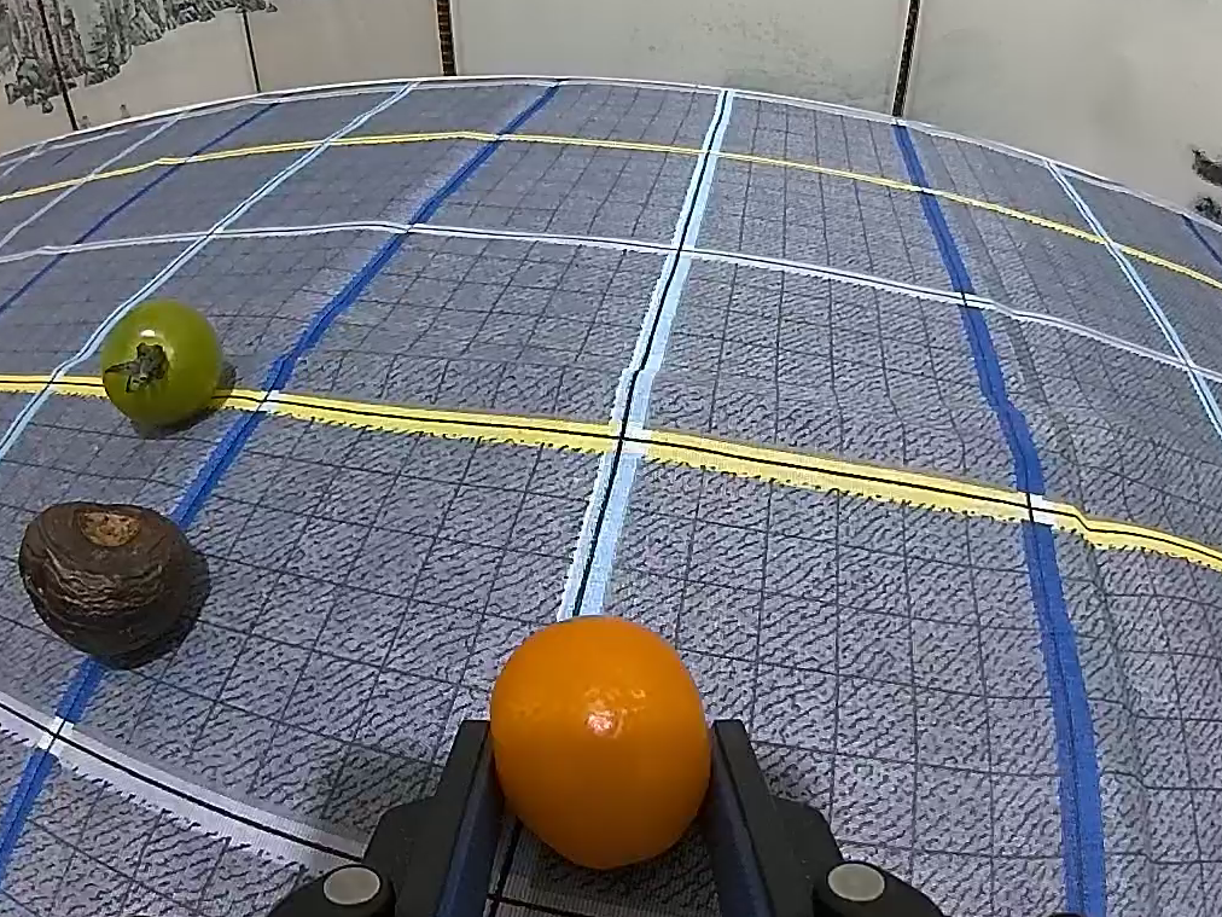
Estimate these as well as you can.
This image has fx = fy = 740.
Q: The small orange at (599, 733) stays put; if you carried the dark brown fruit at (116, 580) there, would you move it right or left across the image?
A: right
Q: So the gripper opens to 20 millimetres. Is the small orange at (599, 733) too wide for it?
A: yes
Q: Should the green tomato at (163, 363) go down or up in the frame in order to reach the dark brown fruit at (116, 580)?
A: down
